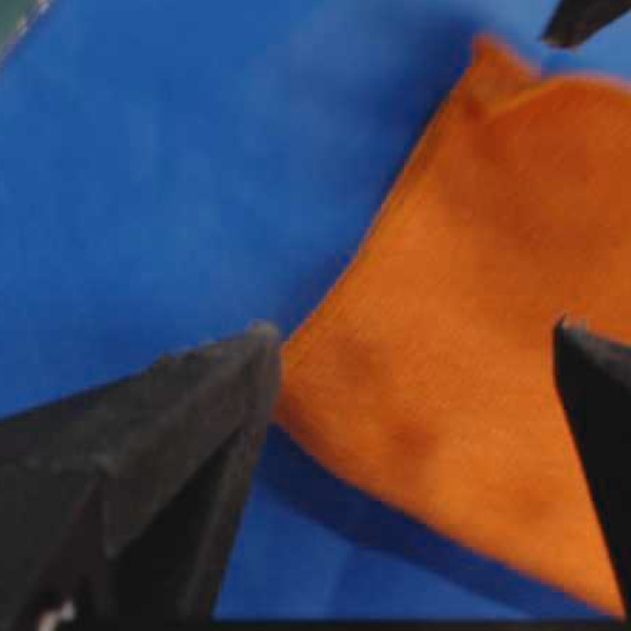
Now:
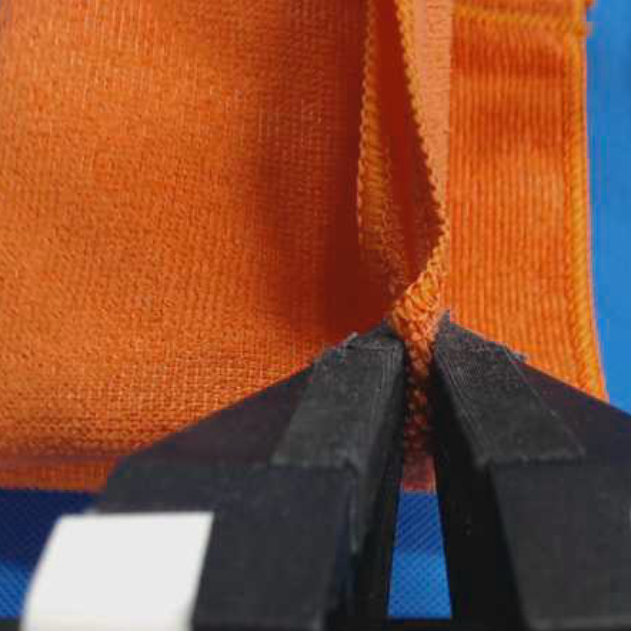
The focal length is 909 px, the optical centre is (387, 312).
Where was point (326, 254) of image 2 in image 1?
out of view
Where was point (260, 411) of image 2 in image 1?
on the gripper
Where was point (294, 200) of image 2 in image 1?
out of view
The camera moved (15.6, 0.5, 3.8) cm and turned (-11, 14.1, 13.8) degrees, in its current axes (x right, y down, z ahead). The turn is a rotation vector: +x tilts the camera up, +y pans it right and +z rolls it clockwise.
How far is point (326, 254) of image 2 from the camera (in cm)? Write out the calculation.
Match in image 1: out of view, so can't triangulate
Depth by eye ≈ 19.1 cm
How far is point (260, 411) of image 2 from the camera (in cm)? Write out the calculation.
Match in image 1: it moves with the camera, so can't triangulate
Depth by eye ≈ 9.9 cm
